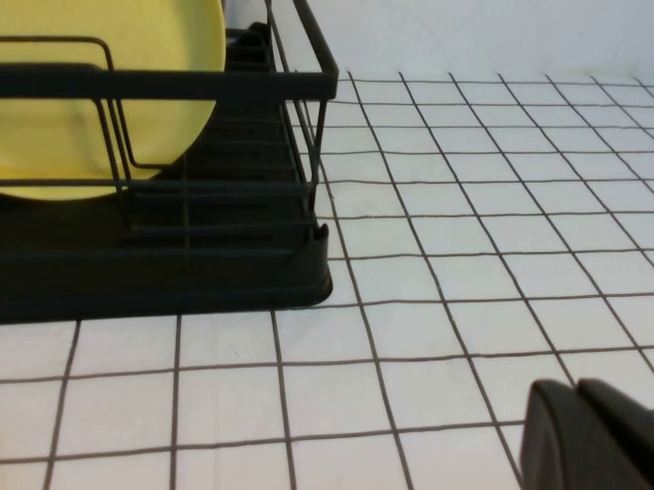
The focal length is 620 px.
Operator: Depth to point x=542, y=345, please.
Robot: approx. 30.5 cm
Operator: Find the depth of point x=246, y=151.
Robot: approx. 38.0 cm
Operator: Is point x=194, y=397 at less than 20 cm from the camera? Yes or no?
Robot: no
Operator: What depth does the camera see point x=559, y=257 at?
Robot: approx. 36.1 cm
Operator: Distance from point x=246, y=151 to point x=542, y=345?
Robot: approx. 20.2 cm
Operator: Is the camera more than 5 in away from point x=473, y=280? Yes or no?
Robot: yes
